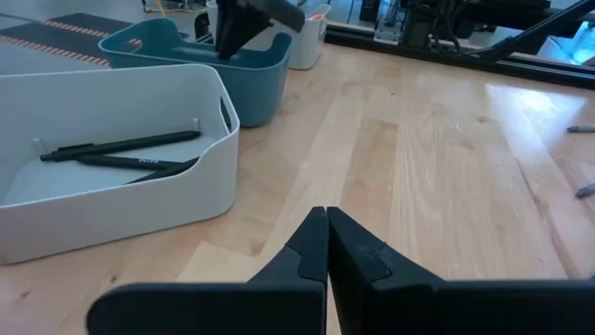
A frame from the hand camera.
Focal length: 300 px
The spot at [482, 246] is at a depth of 25 cm.
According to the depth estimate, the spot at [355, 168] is 31 cm from the camera.
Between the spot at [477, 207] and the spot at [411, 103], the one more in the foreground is the spot at [477, 207].
